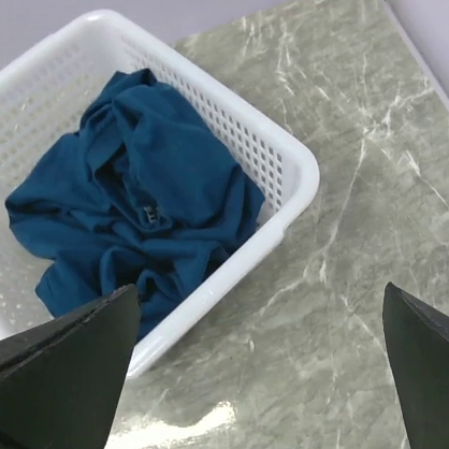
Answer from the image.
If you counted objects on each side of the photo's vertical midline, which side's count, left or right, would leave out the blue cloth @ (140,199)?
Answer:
Right
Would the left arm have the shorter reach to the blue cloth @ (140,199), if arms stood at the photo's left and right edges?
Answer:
Yes
